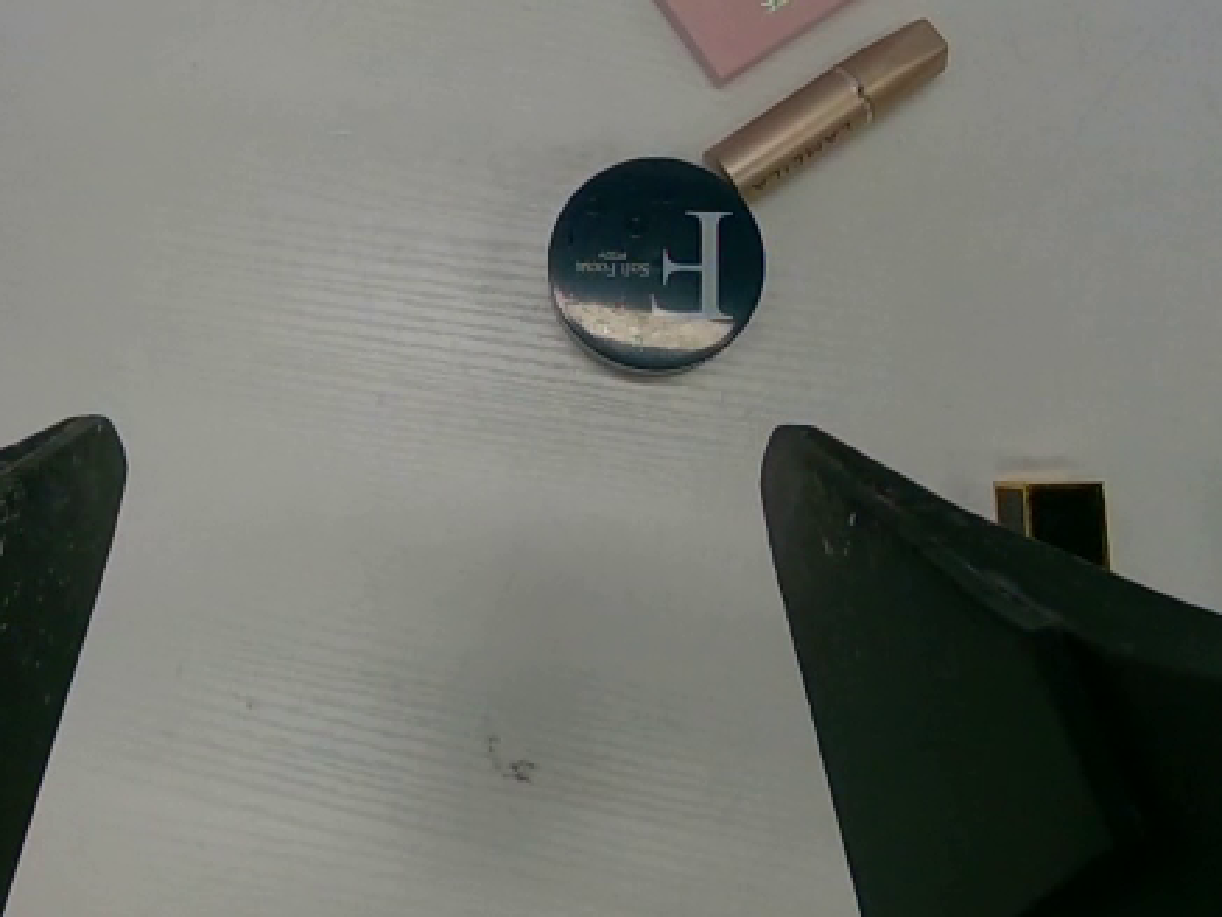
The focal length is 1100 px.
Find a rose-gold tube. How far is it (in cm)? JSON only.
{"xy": [831, 107], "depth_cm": 32.8}
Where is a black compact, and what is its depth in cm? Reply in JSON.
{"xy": [655, 253], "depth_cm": 31.8}
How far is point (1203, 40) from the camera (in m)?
0.341
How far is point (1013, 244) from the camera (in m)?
0.336
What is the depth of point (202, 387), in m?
0.347
